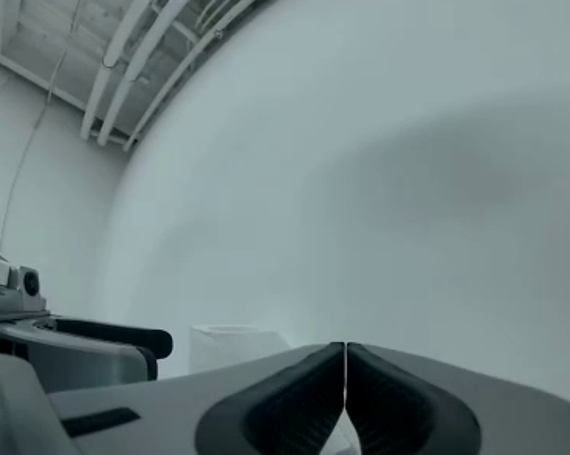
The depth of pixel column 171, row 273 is 16.3 in.
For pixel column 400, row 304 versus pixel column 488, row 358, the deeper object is pixel column 400, row 304.
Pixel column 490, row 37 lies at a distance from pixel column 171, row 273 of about 21.8 in.
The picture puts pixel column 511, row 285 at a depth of 3.6 in.
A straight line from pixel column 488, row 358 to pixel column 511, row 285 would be 1.8 in long.
